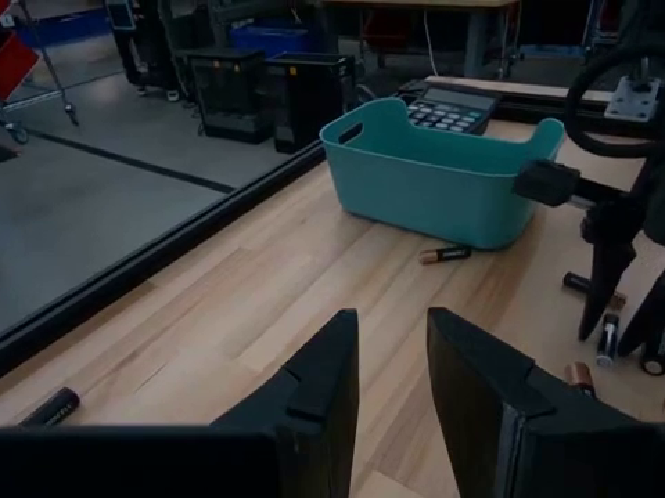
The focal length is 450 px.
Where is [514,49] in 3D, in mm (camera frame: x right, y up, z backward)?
(1407, 1544, -3409)

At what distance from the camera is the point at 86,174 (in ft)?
8.64

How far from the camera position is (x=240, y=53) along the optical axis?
264.0 centimetres

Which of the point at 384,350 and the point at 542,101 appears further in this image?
the point at 542,101

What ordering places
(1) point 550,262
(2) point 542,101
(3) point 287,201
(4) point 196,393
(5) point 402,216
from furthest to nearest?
(2) point 542,101, (3) point 287,201, (5) point 402,216, (1) point 550,262, (4) point 196,393

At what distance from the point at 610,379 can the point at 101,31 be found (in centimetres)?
502.4

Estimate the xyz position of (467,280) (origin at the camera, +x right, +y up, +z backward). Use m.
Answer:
(0.108, -0.025, -0.354)

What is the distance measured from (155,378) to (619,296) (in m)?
0.33

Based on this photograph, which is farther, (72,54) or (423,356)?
(72,54)

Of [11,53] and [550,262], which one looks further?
[11,53]

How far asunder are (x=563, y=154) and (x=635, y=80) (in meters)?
0.23

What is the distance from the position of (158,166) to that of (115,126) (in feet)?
3.22

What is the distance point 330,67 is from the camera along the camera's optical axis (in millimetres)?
2303

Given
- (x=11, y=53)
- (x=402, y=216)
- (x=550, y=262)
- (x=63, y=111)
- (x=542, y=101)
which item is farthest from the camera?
(x=63, y=111)

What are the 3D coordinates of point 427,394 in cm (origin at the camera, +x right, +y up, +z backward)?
(5.8, -8.9, -27.0)

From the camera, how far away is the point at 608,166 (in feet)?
1.60

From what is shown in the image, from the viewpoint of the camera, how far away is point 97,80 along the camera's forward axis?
4.33m

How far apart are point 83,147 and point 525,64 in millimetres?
3395

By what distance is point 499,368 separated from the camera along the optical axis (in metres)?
0.07

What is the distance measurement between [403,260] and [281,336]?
0.416ft

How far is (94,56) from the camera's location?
172.29 inches

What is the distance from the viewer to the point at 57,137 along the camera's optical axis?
3222mm

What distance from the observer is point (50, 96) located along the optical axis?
356.2cm
